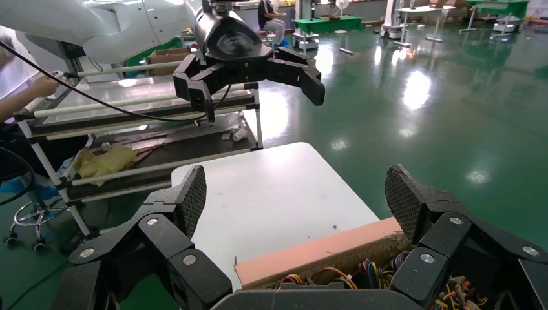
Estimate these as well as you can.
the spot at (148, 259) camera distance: 9.9 centimetres.
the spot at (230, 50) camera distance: 34.0 centimetres.
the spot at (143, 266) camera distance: 9.9 centimetres.
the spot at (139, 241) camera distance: 9.8 centimetres.
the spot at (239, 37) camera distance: 34.2 centimetres.
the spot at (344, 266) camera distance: 45.0 centimetres.
